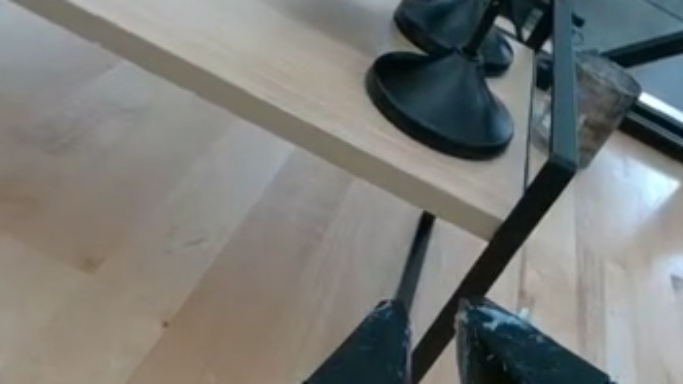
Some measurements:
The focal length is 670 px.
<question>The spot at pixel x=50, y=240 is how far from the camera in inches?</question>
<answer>Approx. 13.6 inches</answer>
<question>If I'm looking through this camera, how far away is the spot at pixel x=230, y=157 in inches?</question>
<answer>Approx. 17.8 inches</answer>
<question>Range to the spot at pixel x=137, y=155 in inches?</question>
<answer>Approx. 16.5 inches</answer>
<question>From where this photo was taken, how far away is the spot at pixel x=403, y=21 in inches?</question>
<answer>Approx. 13.4 inches</answer>
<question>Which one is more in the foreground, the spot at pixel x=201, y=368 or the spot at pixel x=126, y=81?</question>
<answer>The spot at pixel x=201, y=368</answer>
